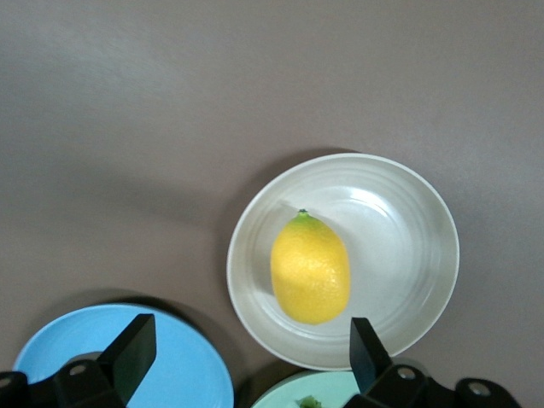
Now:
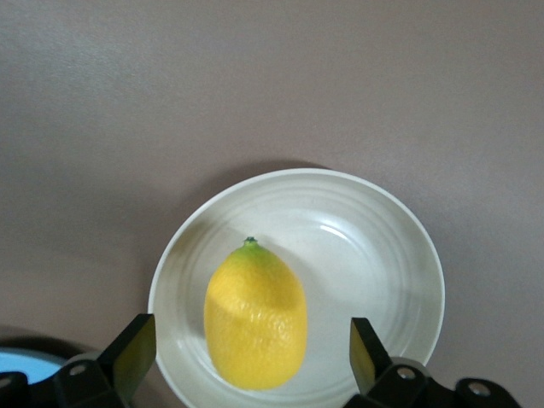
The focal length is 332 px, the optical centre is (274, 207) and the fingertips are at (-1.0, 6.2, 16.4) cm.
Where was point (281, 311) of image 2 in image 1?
[331, 261]
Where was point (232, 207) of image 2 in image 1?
[285, 187]
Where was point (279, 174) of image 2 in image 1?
[322, 159]
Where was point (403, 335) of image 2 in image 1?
[426, 285]
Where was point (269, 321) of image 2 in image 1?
[323, 268]
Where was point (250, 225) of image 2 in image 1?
[299, 201]
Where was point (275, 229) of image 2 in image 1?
[319, 202]
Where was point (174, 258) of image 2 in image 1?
[243, 230]
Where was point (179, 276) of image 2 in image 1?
[246, 245]
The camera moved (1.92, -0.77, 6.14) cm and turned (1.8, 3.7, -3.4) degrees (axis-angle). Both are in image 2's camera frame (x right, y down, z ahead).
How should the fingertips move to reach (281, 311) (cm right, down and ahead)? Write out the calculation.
In image 1: (331, 261)
Lens distortion: small
With the camera's turn undone = (331, 261) rotated by (-1.8, -3.7, 3.4) degrees = (306, 274)
Parallax in y = 274 − 311 = -37 px
Pixels from centre = 274 − 207 = 67 px
Depth = (focal length × move down − pixels from centre × move ahead) ÷ parallax = (332 × (-0.77) − 67 × 6.14) ÷ (-37) = (-255.64 − 411.38) ÷ (-37) = -667.02 ÷ (-37) = 18.0 cm
Right of the camera = (x − centre x) × depth ÷ focal length = (281 − 274) × 18.0 ÷ 332 = 0.4 cm
Down from the camera = (y − centre y) × depth ÷ focal length = (311 − 207) × 18.0 ÷ 332 = 5.6 cm
Offset = (right, down, depth) − fingertips = (0.4, 5.6, 18.0) − (-1.0, 6.2, 16.4) = (1.4, -0.6, 1.6) cm
Between the fingers? no
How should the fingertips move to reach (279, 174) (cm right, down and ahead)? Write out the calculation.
In image 1: (322, 159)
Lens distortion: small
With the camera's turn undone = (322, 159) rotated by (-1.8, -3.7, 3.4) degrees = (303, 172)
Parallax in x = 303 − 279 = 24 px
Pixels from centre = 303 − 274 = 29 px
Depth = (focal length × move right − pixels from centre × move ahead) ÷ parallax = (332 × 1.92 − 29 × 6.14) ÷ 24 = (637.44 − 178.06) ÷ 24 = 459.38 ÷ 24 = 19.1 cm
Right of the camera = (x − centre x) × depth ÷ focal length = (279 − 274) × 19.1 ÷ 332 = 0.3 cm
Down from the camera = (y − centre y) × depth ÷ focal length = (174 − 207) × 19.1 ÷ 332 = -1.9 cm
Offset = (right, down, depth) − fingertips = (0.3, -1.9, 19.1) − (-1.0, 6.2, 16.4) = (1.3, -8.1, 2.7) cm
Between the fingers? no
